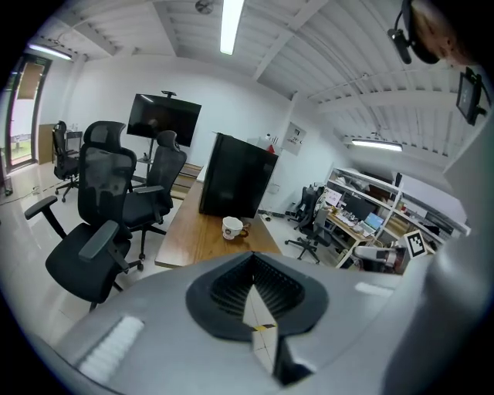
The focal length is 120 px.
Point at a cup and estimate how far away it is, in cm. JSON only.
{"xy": [234, 228], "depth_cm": 53.8}
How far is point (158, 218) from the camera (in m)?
0.885
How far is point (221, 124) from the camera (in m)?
1.918
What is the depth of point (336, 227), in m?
2.608
